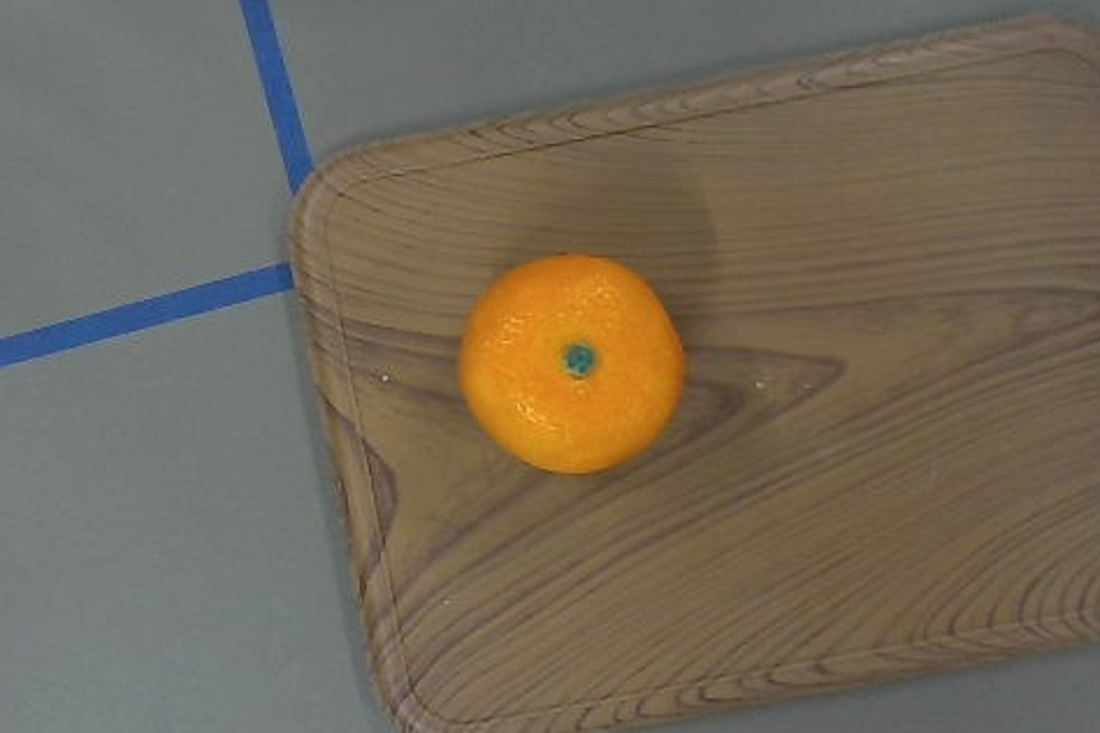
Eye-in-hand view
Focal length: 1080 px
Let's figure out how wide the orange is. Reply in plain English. Just about 7 centimeters.
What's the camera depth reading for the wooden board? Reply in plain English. Maybe 38 centimeters.
